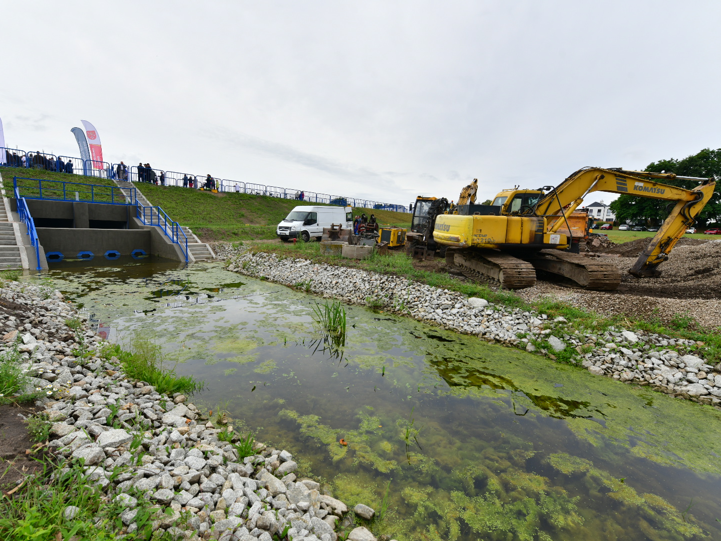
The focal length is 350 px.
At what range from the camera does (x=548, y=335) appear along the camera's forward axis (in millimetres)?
6701

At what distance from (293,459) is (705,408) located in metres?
5.68

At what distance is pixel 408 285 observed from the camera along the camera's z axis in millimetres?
9485

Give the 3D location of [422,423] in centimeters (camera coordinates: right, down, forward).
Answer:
(76, 188, 429)

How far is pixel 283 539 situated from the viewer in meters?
2.39

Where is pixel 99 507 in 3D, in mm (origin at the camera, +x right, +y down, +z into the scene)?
(-1702, 1543, 2166)

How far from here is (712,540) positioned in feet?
9.77

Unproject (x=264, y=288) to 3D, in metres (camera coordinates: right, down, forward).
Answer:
(-3.20, 0.59, 11.23)

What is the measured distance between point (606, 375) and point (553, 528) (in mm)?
3805

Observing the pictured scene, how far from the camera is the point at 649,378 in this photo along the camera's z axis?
5.60 m

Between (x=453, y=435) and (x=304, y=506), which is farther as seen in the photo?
(x=453, y=435)

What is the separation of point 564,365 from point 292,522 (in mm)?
5417

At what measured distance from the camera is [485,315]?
760 cm

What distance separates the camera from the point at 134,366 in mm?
4528

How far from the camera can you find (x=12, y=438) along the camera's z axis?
8.38 ft

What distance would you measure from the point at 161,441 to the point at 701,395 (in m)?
7.06

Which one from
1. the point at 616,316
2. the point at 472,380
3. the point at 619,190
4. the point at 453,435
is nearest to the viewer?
the point at 453,435

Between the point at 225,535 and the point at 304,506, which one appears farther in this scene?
the point at 304,506

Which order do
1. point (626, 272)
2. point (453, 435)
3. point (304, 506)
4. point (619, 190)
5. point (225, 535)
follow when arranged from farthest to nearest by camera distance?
point (626, 272) → point (619, 190) → point (453, 435) → point (304, 506) → point (225, 535)

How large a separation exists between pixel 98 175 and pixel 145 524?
31.7 m

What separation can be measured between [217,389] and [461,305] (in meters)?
5.56

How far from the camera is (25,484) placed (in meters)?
2.15

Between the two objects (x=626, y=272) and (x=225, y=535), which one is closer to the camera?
(x=225, y=535)
